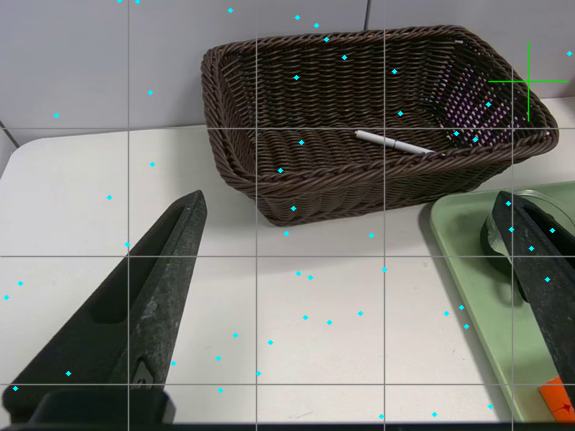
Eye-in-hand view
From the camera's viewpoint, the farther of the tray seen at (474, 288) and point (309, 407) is the tray seen at (474, 288).
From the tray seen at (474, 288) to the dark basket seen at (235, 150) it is 241 mm.
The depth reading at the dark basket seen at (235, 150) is 328 mm.
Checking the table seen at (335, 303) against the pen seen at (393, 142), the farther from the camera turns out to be the pen.
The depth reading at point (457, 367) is 295 mm.
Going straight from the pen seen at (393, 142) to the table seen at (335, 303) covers 203 mm.
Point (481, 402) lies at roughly 279 mm from the camera.
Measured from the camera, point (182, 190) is 413 mm away.
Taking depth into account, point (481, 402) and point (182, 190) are 332 mm apart.
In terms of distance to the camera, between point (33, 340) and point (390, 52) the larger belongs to point (390, 52).
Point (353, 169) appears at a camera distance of 295 mm.
